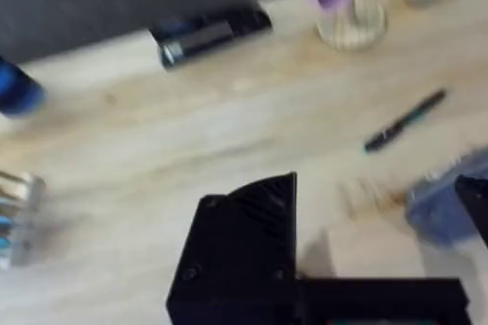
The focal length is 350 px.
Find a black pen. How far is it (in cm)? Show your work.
Pixel: (382, 139)
Opposite edges: (365, 150), (446, 93)
Span in the image = √((446 − 365)² + (150 − 93)²) = 99 px
Real span ≈ 13.1 cm
Distance from the camera = focal length × real span ÷ span in the image = 350 × 13.1 ÷ 99 = 46.3 cm
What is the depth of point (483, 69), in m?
0.467
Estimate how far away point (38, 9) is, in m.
0.929
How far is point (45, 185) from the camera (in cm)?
50.2
